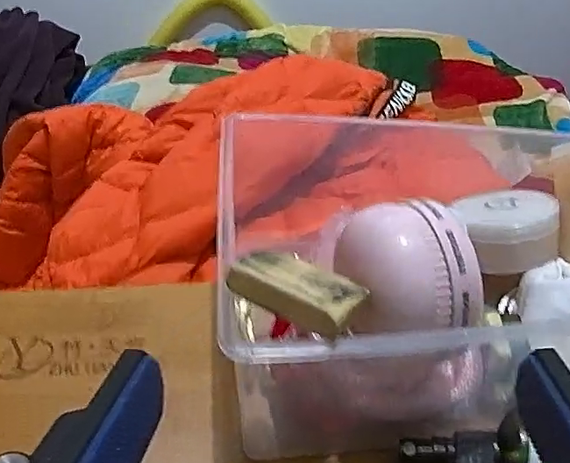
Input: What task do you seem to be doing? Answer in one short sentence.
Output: I seem to be putting items into, or taking them out of, a clear plastic box.
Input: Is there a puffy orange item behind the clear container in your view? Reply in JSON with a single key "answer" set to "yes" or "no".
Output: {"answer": "yes"}
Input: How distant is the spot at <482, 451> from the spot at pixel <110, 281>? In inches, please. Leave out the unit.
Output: 8.8
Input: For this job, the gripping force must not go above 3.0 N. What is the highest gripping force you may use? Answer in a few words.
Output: 3.0 N
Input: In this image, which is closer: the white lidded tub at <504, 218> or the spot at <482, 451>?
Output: spot at <482, 451>
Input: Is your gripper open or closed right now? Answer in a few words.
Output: It is open.
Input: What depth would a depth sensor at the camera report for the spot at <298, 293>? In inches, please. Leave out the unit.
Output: 6.2
